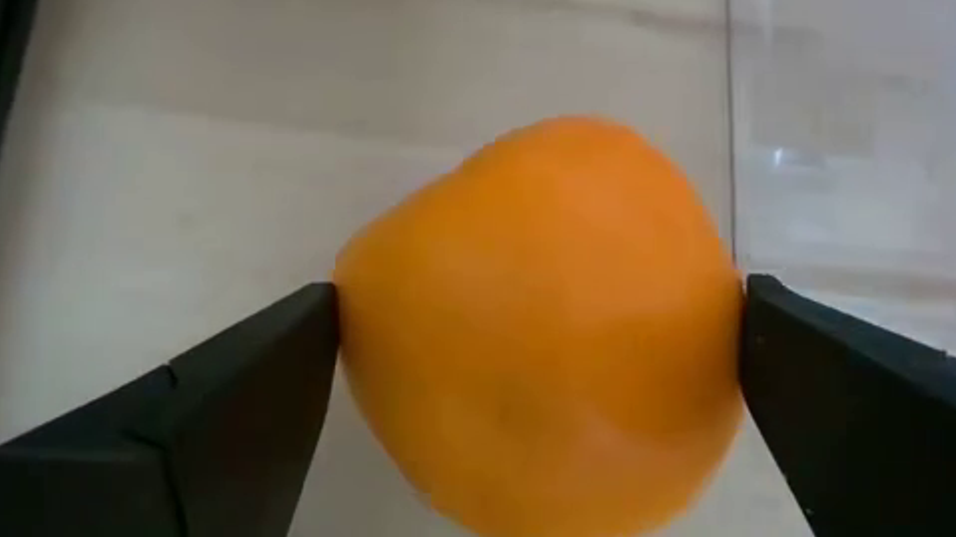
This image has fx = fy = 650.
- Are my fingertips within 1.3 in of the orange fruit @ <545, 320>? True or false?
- True
